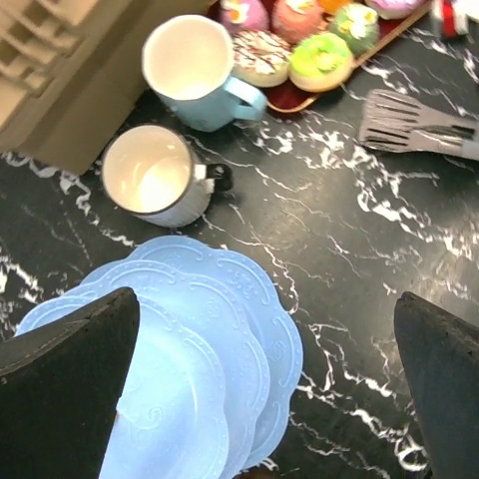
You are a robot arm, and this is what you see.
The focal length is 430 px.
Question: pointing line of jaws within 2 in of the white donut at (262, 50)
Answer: no

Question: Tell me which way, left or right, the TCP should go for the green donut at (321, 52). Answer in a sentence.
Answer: Aligning the TCP with the green donut at (321, 52) requires a shift to the right.

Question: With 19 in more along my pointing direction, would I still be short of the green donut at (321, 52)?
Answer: no

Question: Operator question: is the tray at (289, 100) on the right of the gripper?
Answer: yes

